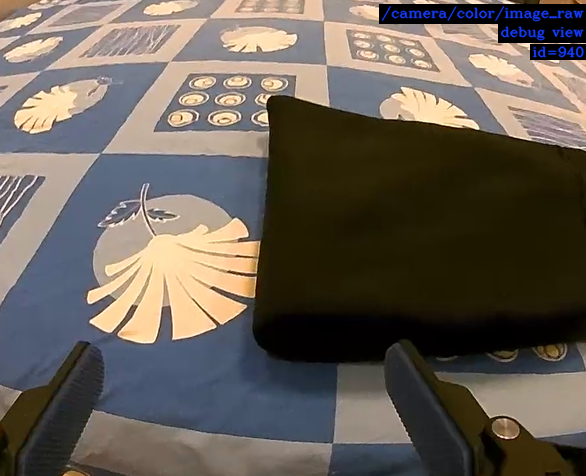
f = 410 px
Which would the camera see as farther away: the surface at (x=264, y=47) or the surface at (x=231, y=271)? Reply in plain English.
the surface at (x=264, y=47)

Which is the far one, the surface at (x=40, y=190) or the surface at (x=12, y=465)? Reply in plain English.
My answer is the surface at (x=40, y=190).

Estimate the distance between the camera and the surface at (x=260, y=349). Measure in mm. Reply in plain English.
224 millimeters from the camera.

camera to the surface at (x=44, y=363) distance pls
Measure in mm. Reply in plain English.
203 millimeters.

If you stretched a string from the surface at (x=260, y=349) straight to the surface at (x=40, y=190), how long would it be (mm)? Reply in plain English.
It's about 252 millimeters.

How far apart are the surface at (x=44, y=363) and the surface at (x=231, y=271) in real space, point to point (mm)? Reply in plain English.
Straight line: 135 millimeters.

